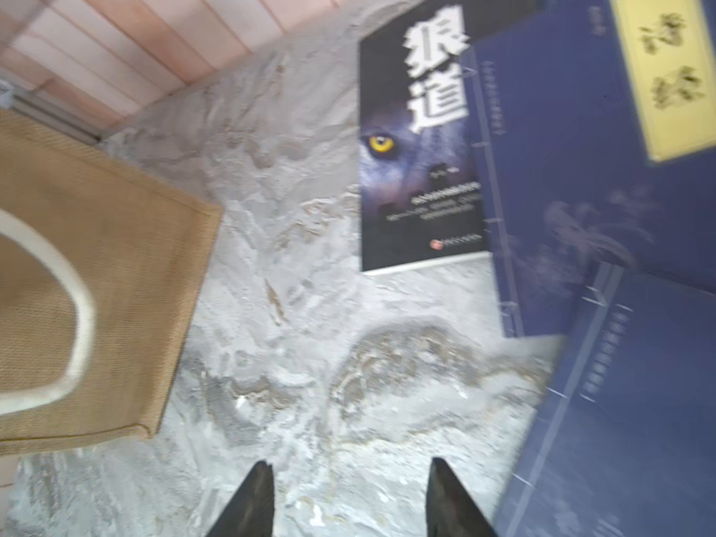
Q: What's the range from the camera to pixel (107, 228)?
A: 13.6 in
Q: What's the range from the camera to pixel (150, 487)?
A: 14.9 in
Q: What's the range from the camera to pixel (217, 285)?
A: 15.6 in
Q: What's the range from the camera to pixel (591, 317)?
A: 7.6 in
